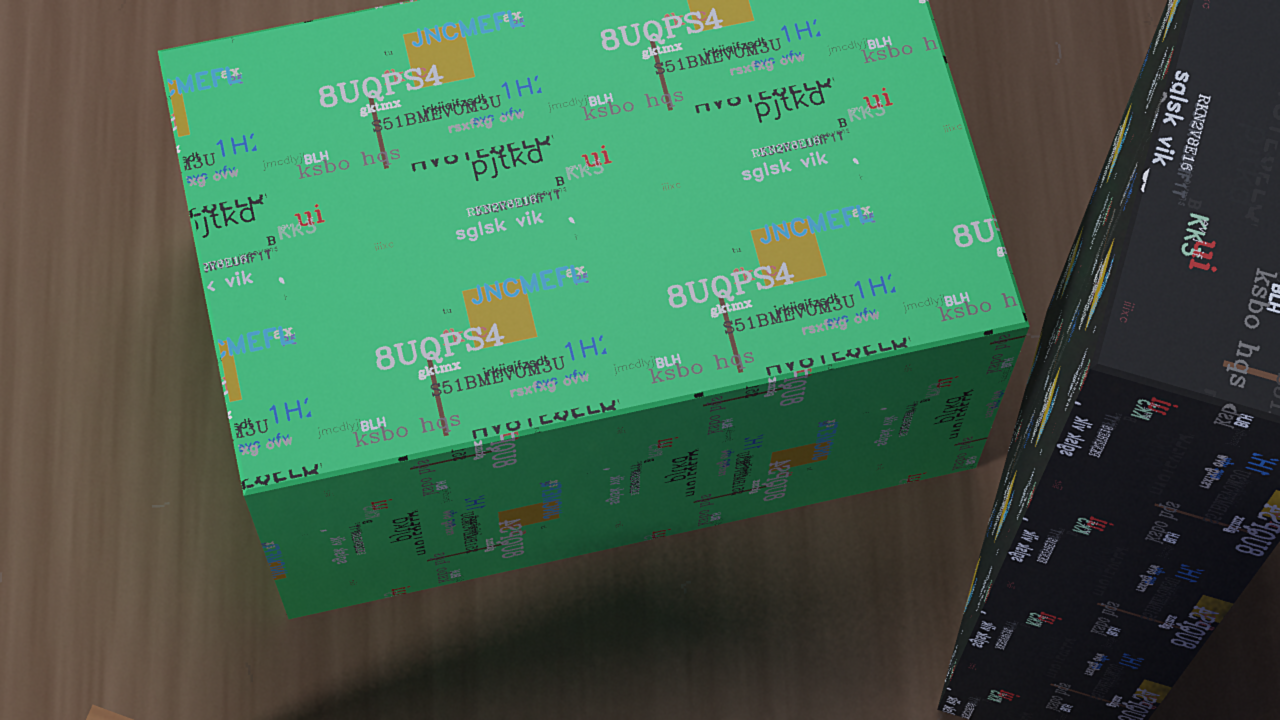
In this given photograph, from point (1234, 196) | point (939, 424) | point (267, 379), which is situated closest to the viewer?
point (1234, 196)

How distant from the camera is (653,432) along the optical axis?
53.5 centimetres

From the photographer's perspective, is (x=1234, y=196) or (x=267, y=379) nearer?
(x=1234, y=196)

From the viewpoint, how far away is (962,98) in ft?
2.095

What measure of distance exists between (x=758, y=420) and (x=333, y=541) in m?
0.088

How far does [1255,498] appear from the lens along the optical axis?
0.428m

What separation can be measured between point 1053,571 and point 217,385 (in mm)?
209

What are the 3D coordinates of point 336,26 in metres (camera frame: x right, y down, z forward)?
(-0.060, -0.066, 0.550)

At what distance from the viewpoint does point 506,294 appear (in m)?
0.529

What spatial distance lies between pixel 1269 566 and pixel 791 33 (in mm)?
159

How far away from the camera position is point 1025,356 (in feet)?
2.018

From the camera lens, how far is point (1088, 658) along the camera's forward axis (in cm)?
52.3

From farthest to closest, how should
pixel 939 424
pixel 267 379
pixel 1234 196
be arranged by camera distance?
pixel 939 424, pixel 267 379, pixel 1234 196

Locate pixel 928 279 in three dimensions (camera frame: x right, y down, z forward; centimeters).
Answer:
(5.5, -1.5, 53.2)

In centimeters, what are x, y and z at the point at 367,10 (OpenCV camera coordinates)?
(-5.4, -7.0, 55.2)

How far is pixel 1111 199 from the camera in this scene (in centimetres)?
48.1

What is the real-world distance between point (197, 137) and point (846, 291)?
0.130 meters

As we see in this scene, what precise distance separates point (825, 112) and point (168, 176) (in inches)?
6.54

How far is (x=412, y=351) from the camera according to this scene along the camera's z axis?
52.5 cm

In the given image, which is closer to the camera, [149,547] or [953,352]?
[953,352]

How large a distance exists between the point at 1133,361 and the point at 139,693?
0.862 ft

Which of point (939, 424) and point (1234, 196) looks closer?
point (1234, 196)

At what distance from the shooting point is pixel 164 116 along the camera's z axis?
63.4cm
